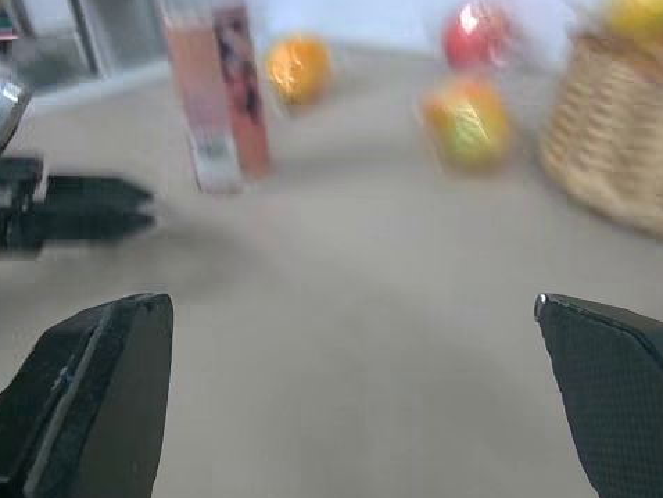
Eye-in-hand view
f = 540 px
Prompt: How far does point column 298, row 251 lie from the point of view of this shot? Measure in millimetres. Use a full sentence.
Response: The distance from the camera to point column 298, row 251 comes out to 358 mm.

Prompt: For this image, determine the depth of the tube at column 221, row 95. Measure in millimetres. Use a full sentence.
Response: The depth of the tube at column 221, row 95 is 404 mm.

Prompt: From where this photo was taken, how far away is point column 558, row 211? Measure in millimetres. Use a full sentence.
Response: By my estimate, point column 558, row 211 is 382 mm from the camera.

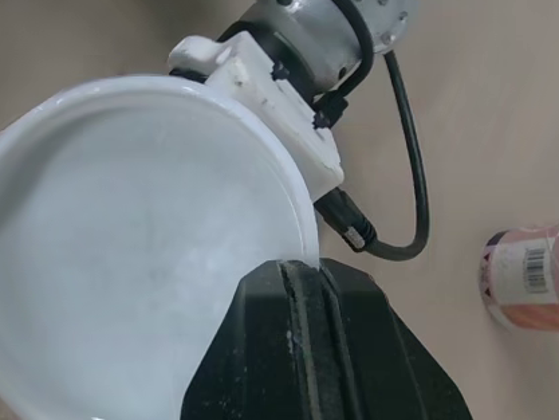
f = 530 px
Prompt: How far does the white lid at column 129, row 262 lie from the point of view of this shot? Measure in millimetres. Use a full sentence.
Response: The distance from the camera to the white lid at column 129, row 262 comes out to 102 mm.

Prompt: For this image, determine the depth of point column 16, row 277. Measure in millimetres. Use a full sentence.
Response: The depth of point column 16, row 277 is 94 mm.

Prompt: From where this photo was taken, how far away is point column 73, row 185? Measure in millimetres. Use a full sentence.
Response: By my estimate, point column 73, row 185 is 98 mm from the camera.

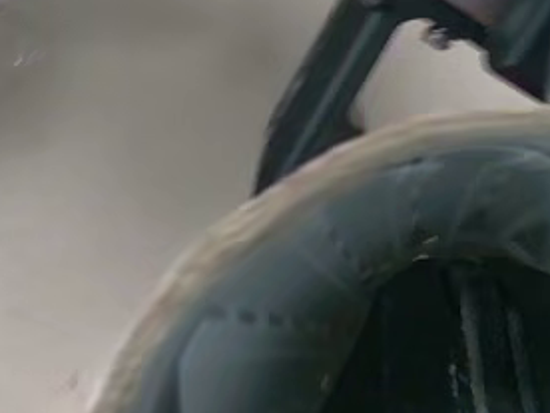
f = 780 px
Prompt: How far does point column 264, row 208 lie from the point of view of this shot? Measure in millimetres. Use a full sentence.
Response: The distance from the camera to point column 264, row 208 comes out to 65 mm.

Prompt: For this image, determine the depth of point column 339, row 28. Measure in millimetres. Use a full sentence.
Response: The depth of point column 339, row 28 is 129 mm.

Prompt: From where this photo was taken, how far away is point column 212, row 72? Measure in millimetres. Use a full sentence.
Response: By my estimate, point column 212, row 72 is 214 mm from the camera.

